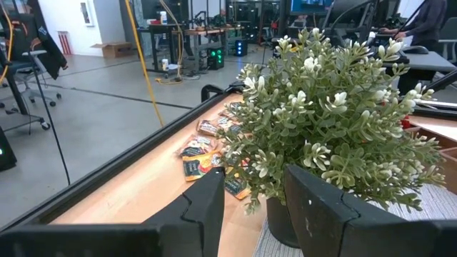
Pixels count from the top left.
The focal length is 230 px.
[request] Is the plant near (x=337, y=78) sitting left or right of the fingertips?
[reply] Right.
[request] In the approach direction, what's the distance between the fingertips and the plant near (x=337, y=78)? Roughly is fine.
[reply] Approx. 7 cm.
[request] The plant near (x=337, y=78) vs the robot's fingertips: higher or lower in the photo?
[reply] Higher.
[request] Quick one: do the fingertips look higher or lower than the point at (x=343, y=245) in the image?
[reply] Higher.
